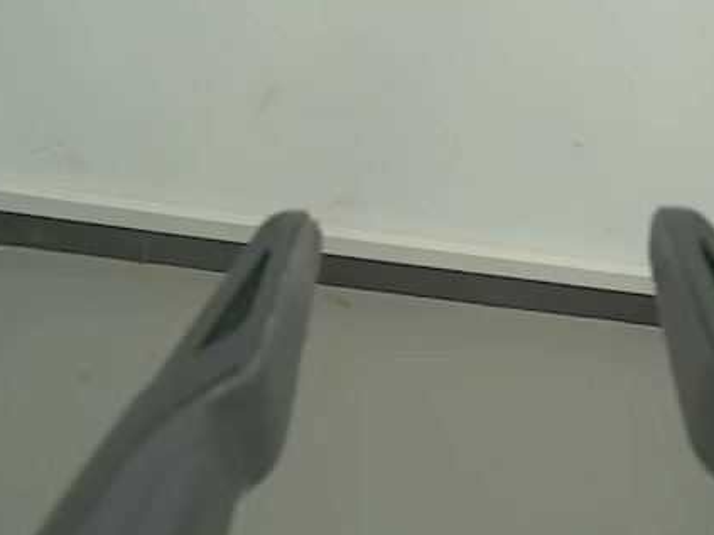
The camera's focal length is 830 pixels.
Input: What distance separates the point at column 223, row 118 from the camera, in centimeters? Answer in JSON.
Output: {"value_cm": 72.8}
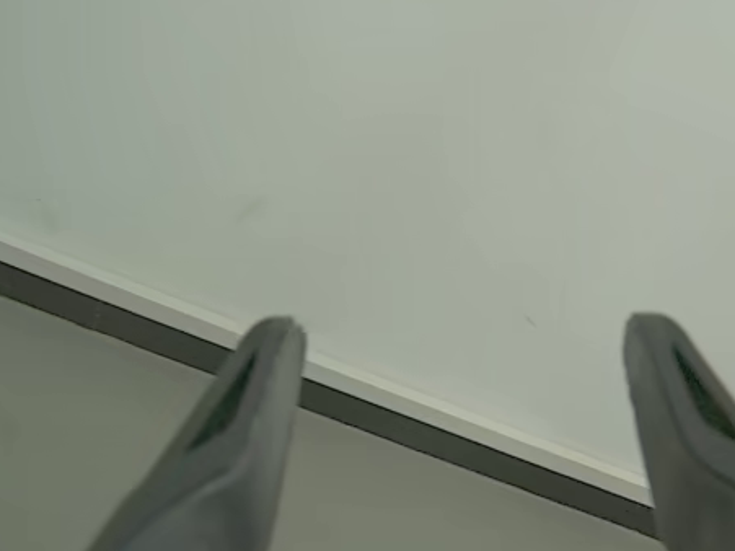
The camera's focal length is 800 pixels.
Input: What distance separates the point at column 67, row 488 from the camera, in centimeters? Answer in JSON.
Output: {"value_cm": 67.2}
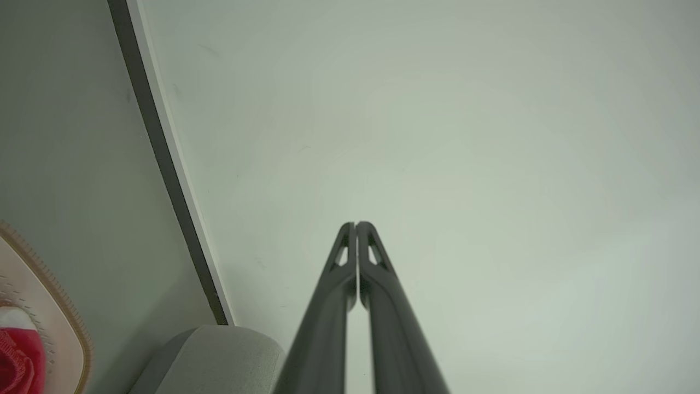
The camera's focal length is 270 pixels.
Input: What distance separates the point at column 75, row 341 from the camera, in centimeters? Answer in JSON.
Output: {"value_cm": 33.3}
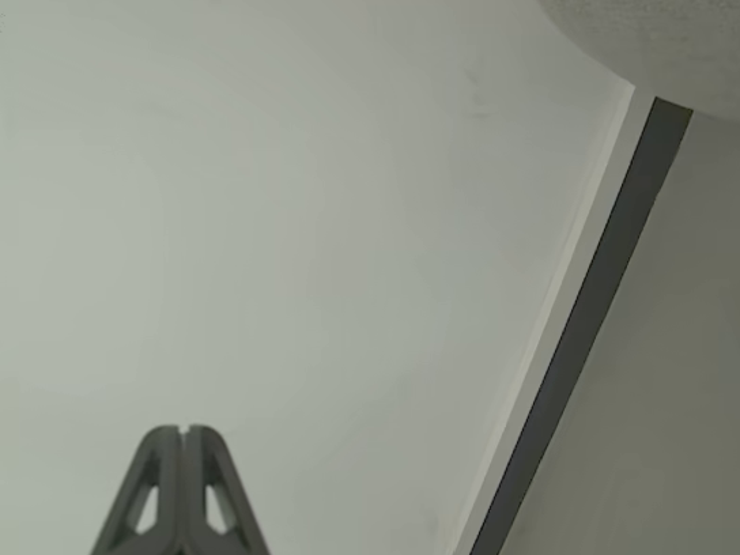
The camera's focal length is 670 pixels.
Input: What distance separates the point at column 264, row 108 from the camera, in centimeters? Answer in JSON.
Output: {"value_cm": 59.9}
